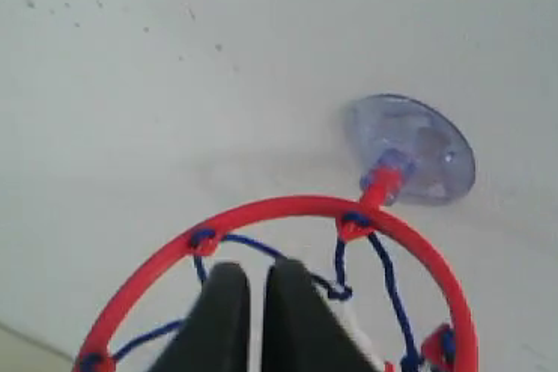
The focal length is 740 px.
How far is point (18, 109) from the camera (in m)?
0.349
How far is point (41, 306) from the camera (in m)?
0.495
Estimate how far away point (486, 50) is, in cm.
19.2
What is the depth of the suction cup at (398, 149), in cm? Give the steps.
Physical size ≈ 3.7 cm
Edges: (355, 149), (471, 149)
Apparent size = 471 - 355 = 116 px
Depth = focal length * physical size / apparent size = 740 * 3.7 / 116 = 23.6 cm
